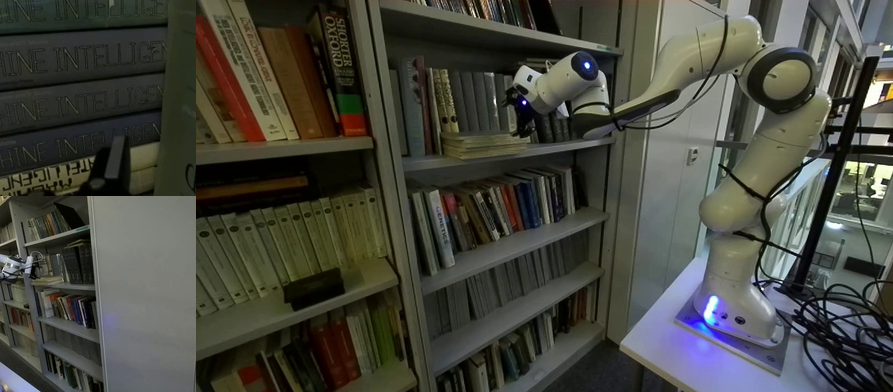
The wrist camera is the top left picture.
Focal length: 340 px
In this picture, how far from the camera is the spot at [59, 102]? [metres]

about 0.298 m

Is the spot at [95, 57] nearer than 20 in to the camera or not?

yes

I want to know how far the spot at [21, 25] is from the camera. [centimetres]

about 26.7 cm

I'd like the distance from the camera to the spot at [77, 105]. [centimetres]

about 30.3 cm

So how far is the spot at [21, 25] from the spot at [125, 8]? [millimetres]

about 82 mm

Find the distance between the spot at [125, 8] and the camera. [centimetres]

about 27.8 cm

